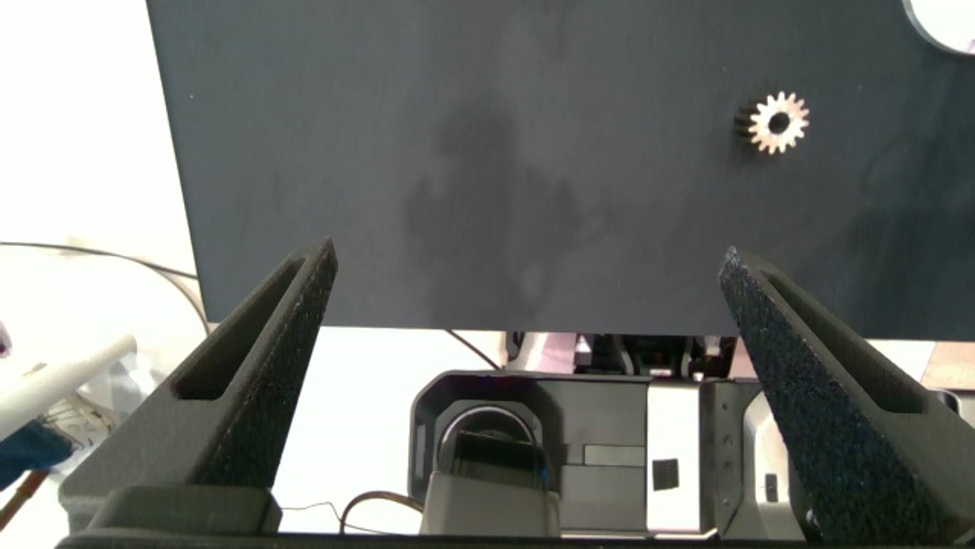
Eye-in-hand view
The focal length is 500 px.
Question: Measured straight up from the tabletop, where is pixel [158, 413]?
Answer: ~0.329 m

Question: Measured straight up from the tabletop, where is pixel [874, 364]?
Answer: ~0.312 m

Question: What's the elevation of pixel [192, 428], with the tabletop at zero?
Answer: ~0.331 m

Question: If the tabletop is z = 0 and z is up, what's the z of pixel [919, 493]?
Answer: ~0.336 m

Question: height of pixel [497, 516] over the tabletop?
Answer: ~0.143 m

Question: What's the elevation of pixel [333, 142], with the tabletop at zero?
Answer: ~0.000 m

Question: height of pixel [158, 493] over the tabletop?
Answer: ~0.341 m

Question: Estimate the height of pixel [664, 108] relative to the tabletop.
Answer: ~0.000 m

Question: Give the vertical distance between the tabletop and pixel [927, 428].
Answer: ~0.327 m

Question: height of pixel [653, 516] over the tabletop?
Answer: ~0.016 m

